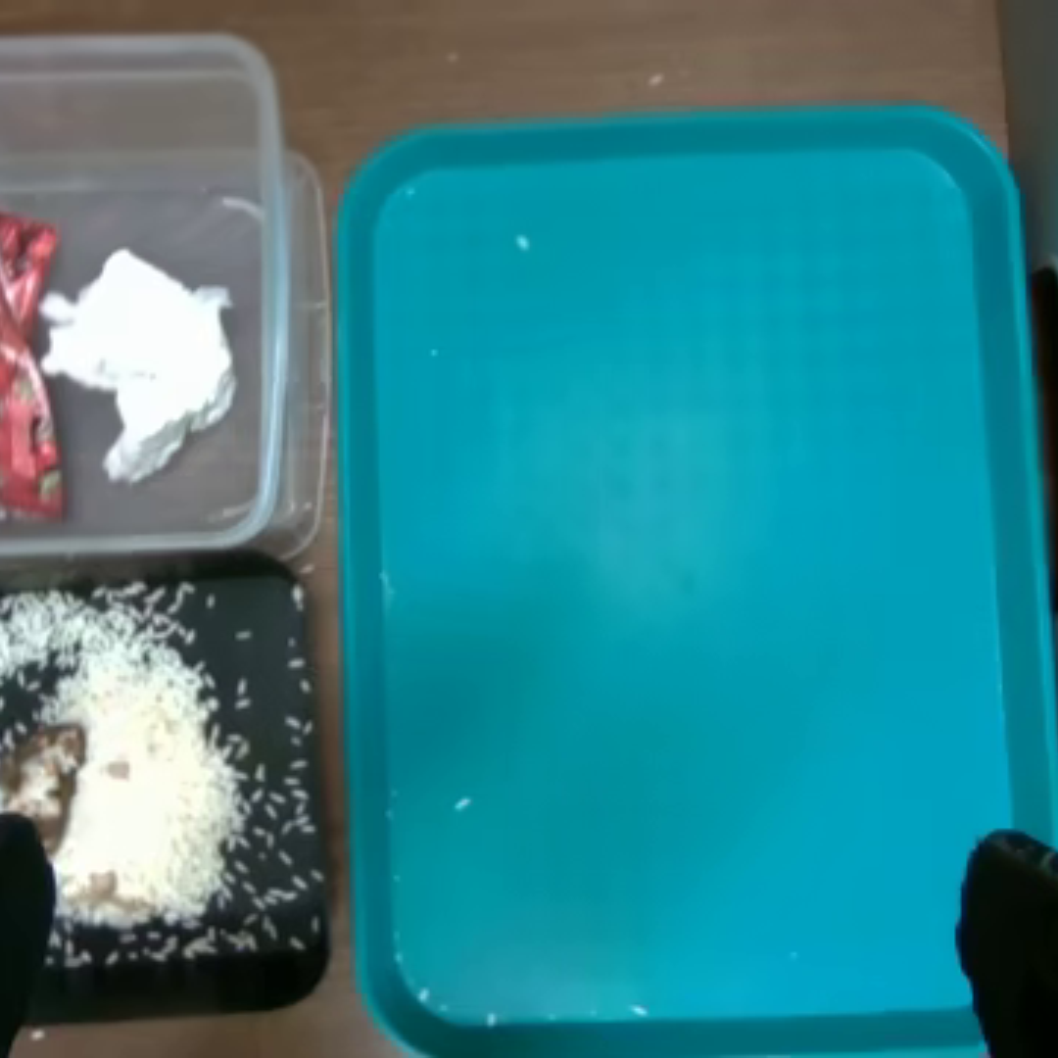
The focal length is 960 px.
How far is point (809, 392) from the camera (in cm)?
43.0
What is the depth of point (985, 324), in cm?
42.7
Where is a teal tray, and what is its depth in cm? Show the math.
Position in the image: (700, 709)
Opposite edges: (345, 599), (1044, 573)
Apparent span = sqrt((1044 - 345)**2 + (599 - 573)**2) = 699 px
Real span ~ 30.5 cm
Depth = focal length * real span / apparent span = 960 * 30.5 / 699 = 41.9 cm
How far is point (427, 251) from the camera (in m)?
0.436
